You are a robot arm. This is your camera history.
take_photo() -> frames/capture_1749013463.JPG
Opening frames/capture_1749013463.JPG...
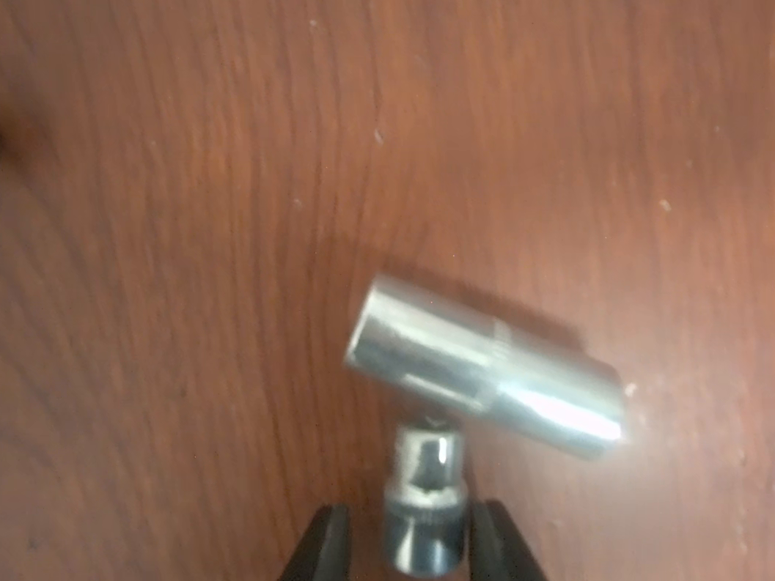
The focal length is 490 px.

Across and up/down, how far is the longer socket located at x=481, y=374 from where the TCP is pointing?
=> right: 1 cm, then up: 3 cm
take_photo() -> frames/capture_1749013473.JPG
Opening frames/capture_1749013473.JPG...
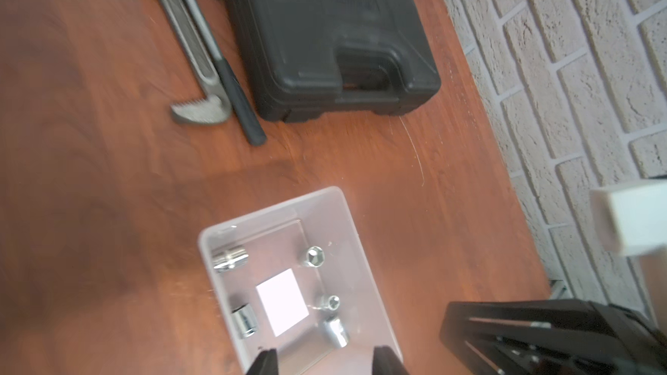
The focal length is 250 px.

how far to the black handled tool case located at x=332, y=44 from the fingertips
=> approx. 25 cm
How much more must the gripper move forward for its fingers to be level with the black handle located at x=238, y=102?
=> approx. 20 cm
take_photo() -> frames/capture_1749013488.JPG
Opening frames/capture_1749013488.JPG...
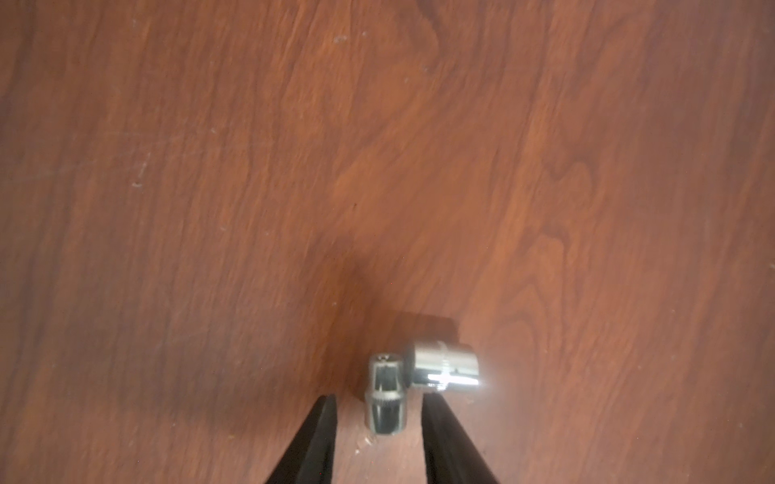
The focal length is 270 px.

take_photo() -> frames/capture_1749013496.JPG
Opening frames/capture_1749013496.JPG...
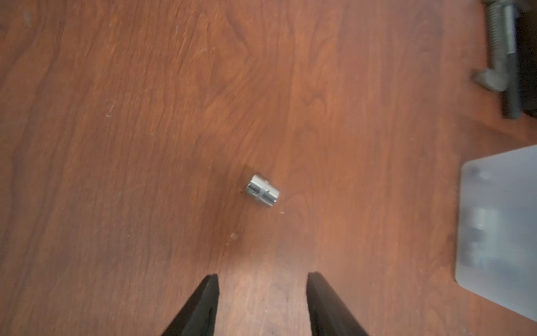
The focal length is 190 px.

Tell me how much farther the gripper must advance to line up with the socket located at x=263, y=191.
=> approx. 6 cm
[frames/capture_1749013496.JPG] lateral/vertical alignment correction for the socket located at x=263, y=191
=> left: 0 cm, then up: 1 cm
